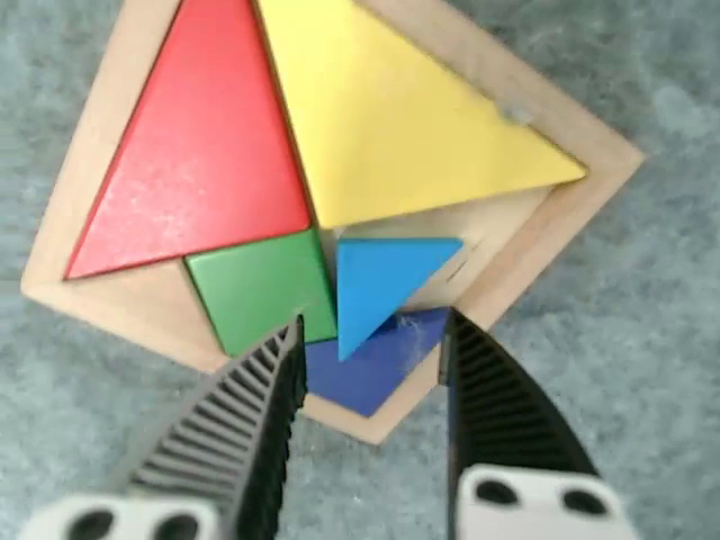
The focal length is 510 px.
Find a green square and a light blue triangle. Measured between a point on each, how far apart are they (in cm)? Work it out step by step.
Green square: at (259, 287), depth ≈ 14.3 cm
Light blue triangle: at (381, 282), depth ≈ 14.3 cm
Difference in the image plane ≈ 3.5 cm
Depth difference = 14.3 - 14.3 = 0.0 cm
Distance = √(difference in the image plane² + depth difference²) = √(3.5² + 0.0²) = 3.5 cm
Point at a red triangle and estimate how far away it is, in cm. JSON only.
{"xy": [191, 156], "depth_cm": 12.5}
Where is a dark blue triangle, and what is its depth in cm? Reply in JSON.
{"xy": [372, 378], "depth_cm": 16.2}
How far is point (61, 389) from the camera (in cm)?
17.2
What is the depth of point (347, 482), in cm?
19.7
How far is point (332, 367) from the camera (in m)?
0.159
